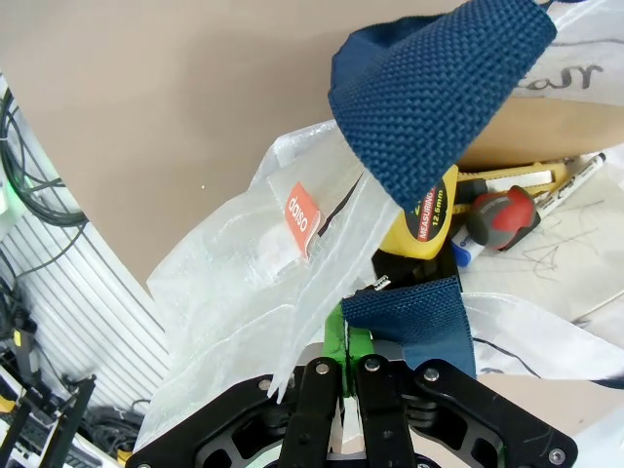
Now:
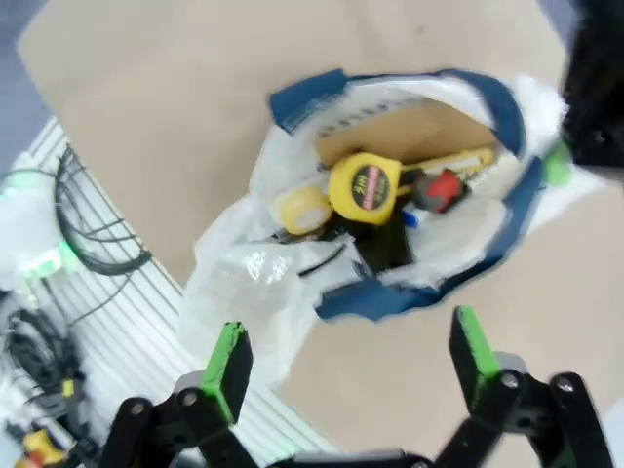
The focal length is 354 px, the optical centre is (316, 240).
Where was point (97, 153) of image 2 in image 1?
[29, 97]
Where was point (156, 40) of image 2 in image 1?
out of view
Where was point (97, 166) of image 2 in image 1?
[28, 115]
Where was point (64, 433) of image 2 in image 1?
[14, 383]
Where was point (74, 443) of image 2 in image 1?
[23, 392]
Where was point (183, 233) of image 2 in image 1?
[132, 216]
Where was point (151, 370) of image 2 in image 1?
[104, 329]
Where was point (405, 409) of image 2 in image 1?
hidden
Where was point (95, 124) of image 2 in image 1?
[28, 57]
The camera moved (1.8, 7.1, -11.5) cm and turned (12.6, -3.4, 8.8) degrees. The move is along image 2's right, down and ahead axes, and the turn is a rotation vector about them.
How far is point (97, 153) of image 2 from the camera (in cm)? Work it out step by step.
Same point in image 1: (29, 97)
Lens distortion: too large to triangulate
Estimated depth: about 36.1 cm
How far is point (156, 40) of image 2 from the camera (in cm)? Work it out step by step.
Same point in image 1: out of view, so can't triangulate
Estimated depth: about 34.0 cm
